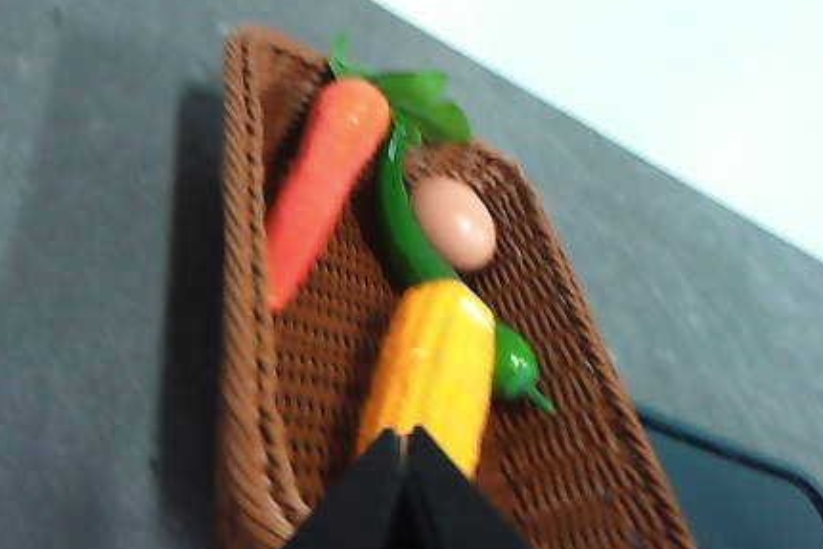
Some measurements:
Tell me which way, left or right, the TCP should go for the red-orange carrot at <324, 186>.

left

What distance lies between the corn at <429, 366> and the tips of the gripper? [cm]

about 20.7 centimeters

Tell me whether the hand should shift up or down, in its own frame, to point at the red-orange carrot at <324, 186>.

down

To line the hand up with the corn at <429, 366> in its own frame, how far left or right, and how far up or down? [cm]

right: 0.8 centimeters / down: 8.9 centimeters

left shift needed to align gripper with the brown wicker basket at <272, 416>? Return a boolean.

true

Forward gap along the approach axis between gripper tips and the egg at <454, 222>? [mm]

about 328 millimeters

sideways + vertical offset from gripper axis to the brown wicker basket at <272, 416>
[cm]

left: 3.9 centimeters / down: 6.3 centimeters

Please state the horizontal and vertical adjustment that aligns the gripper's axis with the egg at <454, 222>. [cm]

right: 2.5 centimeters / down: 8.0 centimeters

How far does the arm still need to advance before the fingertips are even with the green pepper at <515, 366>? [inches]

about 9.5 inches

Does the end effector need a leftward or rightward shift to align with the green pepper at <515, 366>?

right

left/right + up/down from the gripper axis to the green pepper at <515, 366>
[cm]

right: 4.9 centimeters / down: 11.9 centimeters

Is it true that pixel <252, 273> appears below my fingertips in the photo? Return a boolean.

false

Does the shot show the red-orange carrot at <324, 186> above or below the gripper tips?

above

